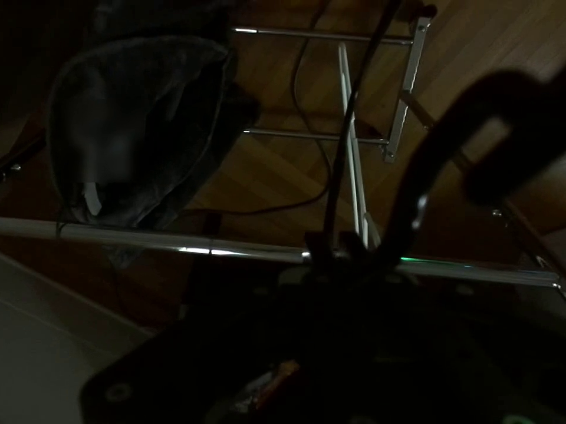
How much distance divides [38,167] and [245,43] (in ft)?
2.51

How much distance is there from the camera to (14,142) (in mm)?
1075

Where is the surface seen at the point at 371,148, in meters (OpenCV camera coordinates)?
(0.259, -0.187, 1.300)

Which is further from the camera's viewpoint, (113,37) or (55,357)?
(55,357)

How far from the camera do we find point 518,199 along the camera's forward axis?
4.603ft

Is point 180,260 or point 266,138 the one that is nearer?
point 266,138

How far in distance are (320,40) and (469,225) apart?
0.76 m

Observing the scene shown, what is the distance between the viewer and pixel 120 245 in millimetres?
462

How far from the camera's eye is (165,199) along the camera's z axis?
0.79m

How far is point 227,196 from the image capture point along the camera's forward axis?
53.89 inches

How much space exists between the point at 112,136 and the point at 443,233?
1.18 metres

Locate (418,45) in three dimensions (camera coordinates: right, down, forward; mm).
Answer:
(323, -402, 1068)

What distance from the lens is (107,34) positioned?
0.50 metres

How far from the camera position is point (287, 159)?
1309 mm

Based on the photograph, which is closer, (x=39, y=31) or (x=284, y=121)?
(x=39, y=31)

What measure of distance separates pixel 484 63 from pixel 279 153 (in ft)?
1.97

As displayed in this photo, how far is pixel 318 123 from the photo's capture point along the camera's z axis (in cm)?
126.9

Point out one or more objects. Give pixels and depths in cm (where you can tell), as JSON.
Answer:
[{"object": "black hanger", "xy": [419, 182]}, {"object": "dark garment", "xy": [135, 117], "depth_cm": 57.6}]
